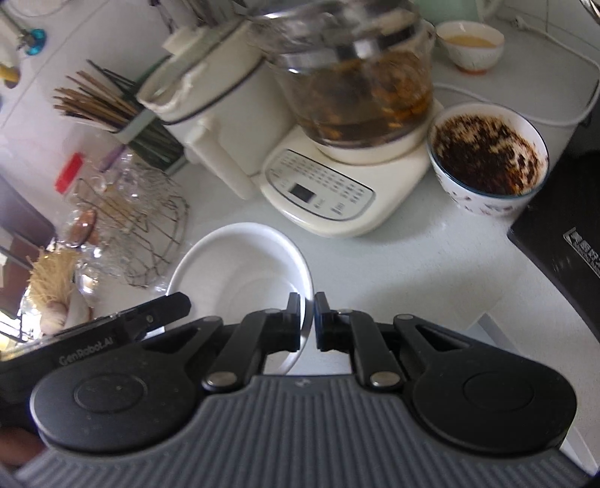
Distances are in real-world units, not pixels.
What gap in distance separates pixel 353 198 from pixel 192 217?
0.25 metres

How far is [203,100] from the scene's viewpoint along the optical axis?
269mm

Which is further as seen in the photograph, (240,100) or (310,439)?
(240,100)

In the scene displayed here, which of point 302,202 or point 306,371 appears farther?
point 302,202

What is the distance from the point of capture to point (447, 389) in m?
0.05

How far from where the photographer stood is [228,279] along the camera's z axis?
0.19 meters

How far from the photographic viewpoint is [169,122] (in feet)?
0.97

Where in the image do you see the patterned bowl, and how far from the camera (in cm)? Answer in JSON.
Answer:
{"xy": [487, 158], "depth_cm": 24.9}

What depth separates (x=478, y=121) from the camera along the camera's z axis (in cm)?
23.9

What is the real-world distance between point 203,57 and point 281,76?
0.09m

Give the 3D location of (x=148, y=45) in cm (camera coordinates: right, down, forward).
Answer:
(-29.6, -35.2, 37.8)

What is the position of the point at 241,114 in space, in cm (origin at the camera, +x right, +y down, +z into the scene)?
(-7.3, -13.6, 30.2)

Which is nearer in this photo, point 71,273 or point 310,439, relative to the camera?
point 310,439

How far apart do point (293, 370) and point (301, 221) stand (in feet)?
0.48

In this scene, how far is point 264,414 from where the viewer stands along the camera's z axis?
0.04 m

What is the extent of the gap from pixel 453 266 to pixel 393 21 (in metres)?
0.22

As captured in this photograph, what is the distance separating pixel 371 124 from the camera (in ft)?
0.77

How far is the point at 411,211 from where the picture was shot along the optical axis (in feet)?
0.90
